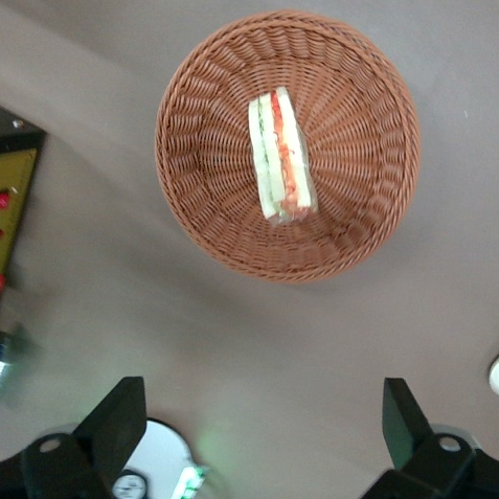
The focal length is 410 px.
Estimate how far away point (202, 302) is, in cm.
58.2
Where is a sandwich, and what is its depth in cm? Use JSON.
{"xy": [278, 156], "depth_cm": 40.6}
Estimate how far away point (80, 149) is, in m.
0.516
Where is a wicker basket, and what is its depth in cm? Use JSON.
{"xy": [367, 197], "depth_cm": 49.7}
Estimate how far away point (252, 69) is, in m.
0.457
